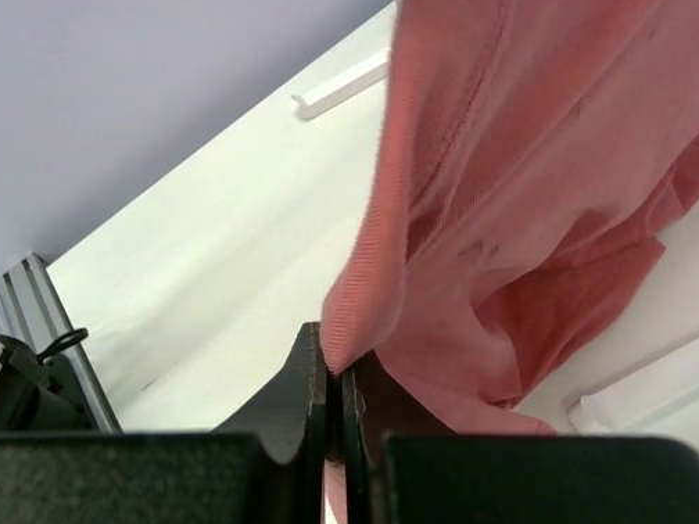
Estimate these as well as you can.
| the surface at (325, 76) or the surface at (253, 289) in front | The surface at (253, 289) |
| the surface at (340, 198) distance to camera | 60.0 cm |
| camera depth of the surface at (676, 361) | 37.2 cm |
